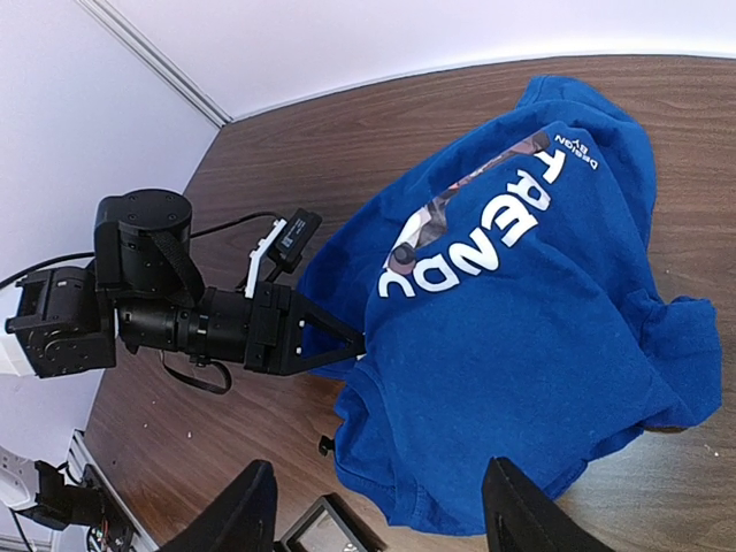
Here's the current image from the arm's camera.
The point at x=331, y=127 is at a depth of 0.54 metres.
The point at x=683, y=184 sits 0.25 metres from the camera.
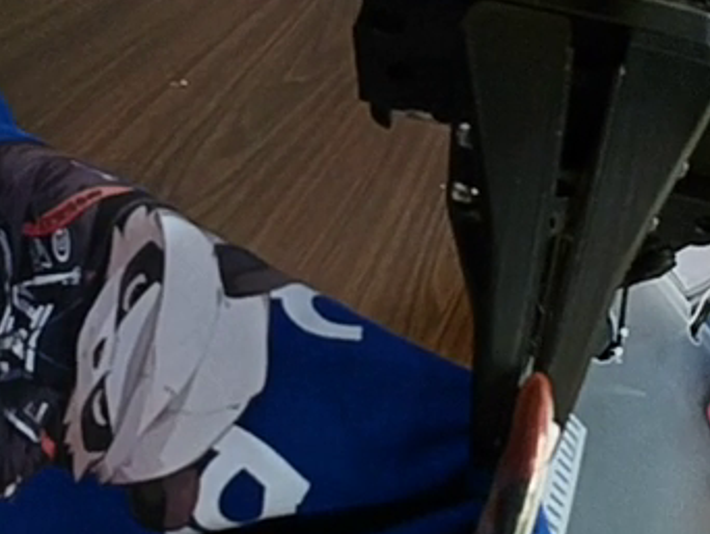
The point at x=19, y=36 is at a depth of 0.39 metres.
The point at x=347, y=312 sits 0.16 metres from the camera.
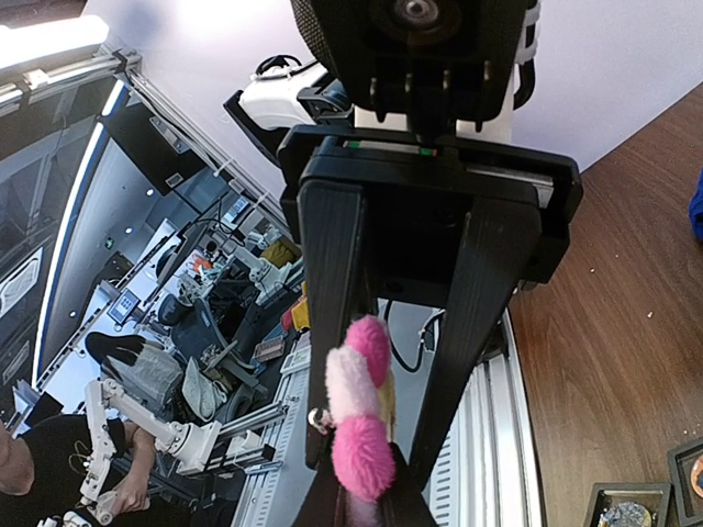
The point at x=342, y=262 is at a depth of 0.10 metres.
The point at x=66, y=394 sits 2.28 metres from the camera.
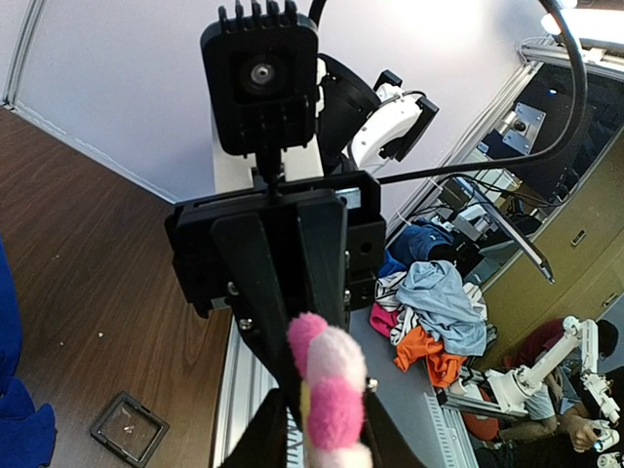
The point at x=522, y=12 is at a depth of 0.54 metres.
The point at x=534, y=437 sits 1.72 metres from the camera.
